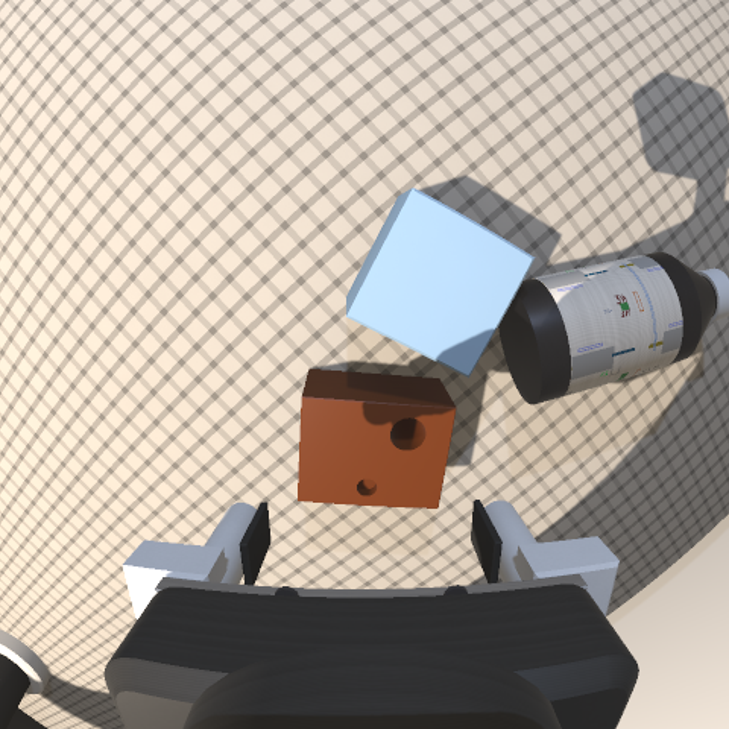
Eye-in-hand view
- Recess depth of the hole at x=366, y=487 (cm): 0.6 cm
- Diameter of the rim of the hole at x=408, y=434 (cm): 1.7 cm
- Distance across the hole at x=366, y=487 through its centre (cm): 1.0 cm
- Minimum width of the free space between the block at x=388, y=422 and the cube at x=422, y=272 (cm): 1.9 cm
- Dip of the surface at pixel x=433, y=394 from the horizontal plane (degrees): 90 deg
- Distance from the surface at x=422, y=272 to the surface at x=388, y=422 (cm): 7.4 cm
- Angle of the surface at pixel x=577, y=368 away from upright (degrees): 75 deg
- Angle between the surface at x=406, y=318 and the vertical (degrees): 90 deg
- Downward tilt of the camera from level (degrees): 73 deg
